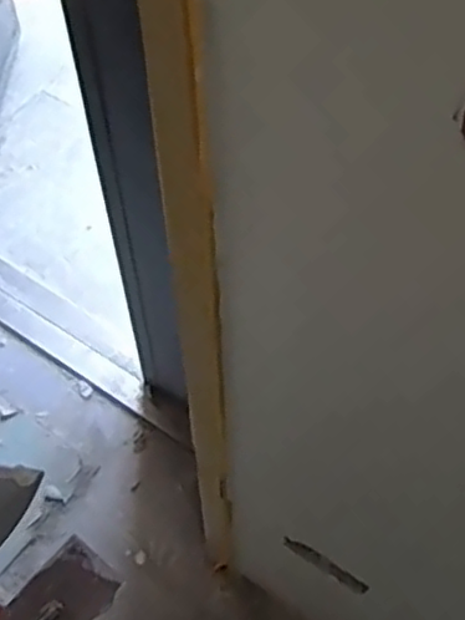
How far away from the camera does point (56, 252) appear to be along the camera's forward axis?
2.218m

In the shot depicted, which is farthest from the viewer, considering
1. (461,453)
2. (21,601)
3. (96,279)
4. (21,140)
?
(21,140)

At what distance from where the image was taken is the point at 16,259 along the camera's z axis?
2191 mm

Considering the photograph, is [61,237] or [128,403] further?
[61,237]

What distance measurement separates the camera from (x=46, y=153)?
2.489 m

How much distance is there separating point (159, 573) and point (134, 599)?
72 millimetres

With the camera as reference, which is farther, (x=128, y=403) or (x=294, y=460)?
(x=128, y=403)

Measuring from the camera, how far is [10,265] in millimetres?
2162

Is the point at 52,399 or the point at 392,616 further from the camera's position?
the point at 52,399

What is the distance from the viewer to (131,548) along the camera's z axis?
5.544ft

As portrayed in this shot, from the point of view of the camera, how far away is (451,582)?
149.3 cm

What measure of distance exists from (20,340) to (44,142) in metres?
0.772

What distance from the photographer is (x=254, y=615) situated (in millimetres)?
1598

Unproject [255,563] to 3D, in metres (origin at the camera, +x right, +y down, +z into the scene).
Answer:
(0.047, 0.525, 1.643)

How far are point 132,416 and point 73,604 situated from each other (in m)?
1.176

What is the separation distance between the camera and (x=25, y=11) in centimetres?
272.8

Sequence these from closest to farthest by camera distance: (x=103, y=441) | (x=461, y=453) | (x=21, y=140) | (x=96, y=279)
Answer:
(x=461, y=453), (x=103, y=441), (x=96, y=279), (x=21, y=140)

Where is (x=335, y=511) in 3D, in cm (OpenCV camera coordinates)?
(20.8, 40.8, 161.2)

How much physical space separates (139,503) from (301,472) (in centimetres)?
38.3

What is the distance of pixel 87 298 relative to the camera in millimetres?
2109

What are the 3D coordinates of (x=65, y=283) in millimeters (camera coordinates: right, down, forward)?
(-446, -71, 2127)

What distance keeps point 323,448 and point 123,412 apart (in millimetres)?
518

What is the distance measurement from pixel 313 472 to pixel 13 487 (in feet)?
3.382
